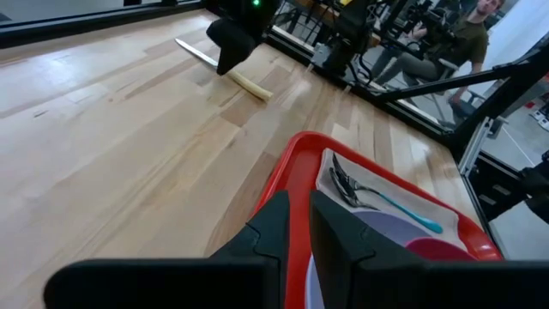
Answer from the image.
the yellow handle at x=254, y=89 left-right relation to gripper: Left.
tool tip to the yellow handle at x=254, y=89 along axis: 40 cm.
